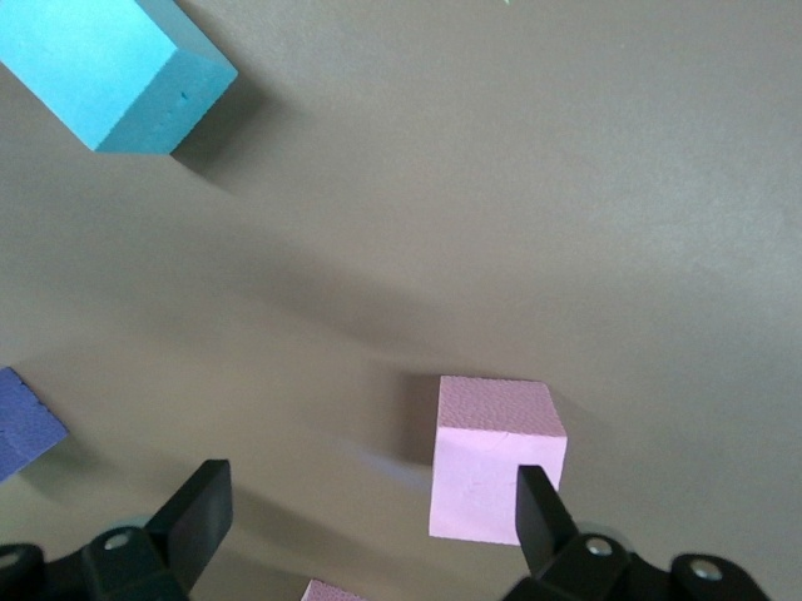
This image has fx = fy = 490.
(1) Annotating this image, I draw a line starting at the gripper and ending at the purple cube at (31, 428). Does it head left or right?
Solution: Left
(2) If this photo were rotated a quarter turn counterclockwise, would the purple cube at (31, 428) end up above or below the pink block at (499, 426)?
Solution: Below
